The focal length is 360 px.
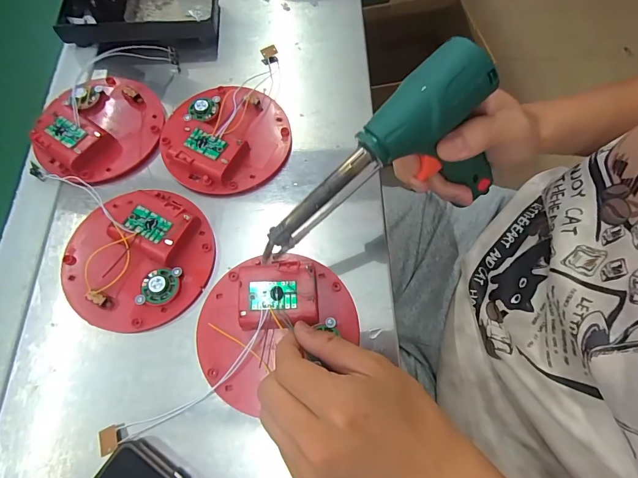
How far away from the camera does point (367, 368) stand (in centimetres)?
22.9

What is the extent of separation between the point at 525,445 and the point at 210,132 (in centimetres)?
39.4

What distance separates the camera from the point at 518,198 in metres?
0.433

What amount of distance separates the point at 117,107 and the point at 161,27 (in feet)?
0.334

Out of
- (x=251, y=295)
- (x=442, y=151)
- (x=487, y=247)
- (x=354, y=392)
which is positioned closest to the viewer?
(x=354, y=392)

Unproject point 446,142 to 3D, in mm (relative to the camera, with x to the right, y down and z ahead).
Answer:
(84, -63, 238)

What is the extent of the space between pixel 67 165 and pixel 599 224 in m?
0.457

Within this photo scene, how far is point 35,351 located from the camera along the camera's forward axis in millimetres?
284

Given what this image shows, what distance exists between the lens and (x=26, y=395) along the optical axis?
27.0cm

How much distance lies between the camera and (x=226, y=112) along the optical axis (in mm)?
334

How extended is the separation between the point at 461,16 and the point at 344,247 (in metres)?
0.955

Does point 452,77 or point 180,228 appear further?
point 180,228

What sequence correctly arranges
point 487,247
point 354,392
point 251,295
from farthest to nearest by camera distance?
point 487,247 → point 251,295 → point 354,392

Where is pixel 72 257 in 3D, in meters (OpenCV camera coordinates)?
(-0.209, 0.015, 0.307)

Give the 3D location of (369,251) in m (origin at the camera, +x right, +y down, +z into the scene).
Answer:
(0.057, 0.014, 0.410)

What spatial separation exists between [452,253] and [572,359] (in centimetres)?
17.8

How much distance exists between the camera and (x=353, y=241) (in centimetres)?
40.4

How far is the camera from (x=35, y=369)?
279 millimetres

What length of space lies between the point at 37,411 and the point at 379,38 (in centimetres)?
106.8

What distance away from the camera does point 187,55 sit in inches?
16.15

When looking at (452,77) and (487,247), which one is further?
(487,247)

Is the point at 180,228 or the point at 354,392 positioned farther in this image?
the point at 180,228

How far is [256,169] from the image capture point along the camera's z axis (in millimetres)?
339
